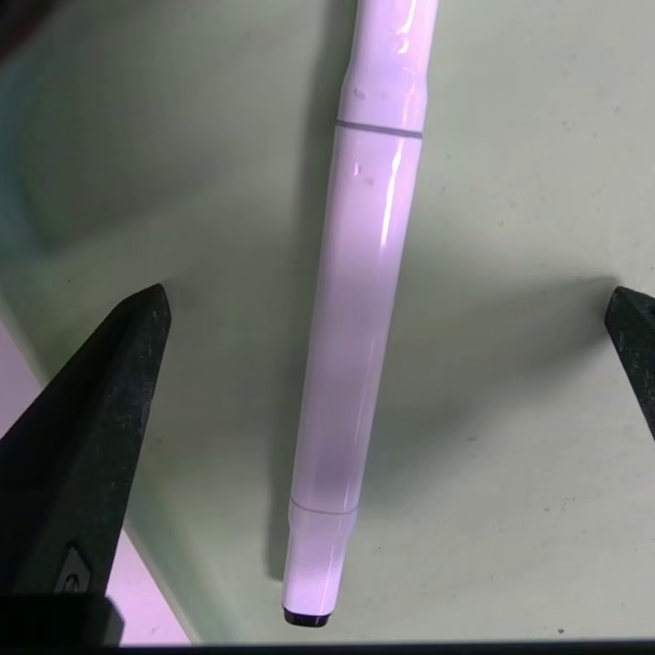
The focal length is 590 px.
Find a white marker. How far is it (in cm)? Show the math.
Location: (358, 346)
Edges: (313, 306), (391, 315)
Size in pixels = sqrt((391 - 313)^2 + (315 - 306)^2) = 79 px
Real size ≈ 1.6 cm
Distance = focal length * real size / size in pixels = 590 * 1.6 / 79 = 11.9 cm
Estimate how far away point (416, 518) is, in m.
0.146
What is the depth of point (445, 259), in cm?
12.4
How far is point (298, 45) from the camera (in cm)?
11.1
